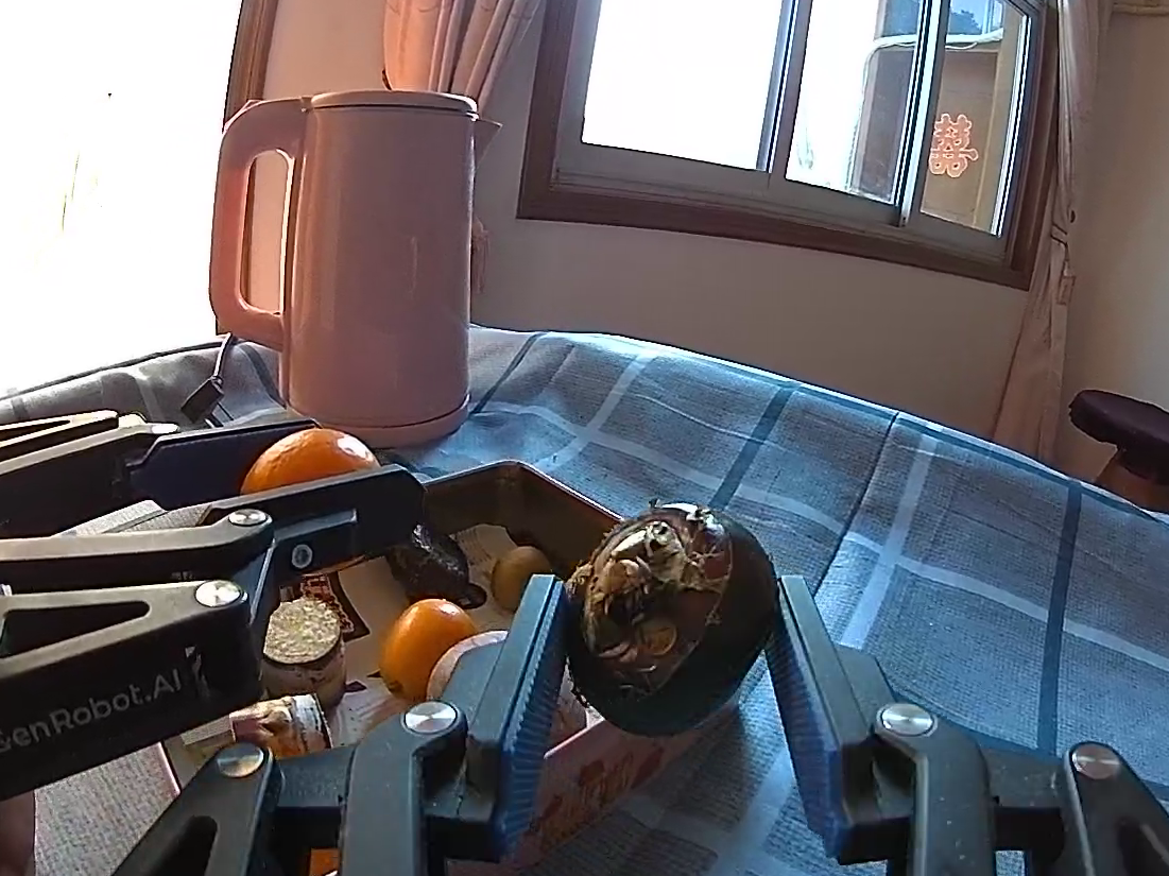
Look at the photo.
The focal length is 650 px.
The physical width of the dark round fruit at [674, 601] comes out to 41 millimetres.
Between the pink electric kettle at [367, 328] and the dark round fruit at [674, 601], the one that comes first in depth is the dark round fruit.
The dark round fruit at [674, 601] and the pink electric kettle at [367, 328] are 352 millimetres apart.
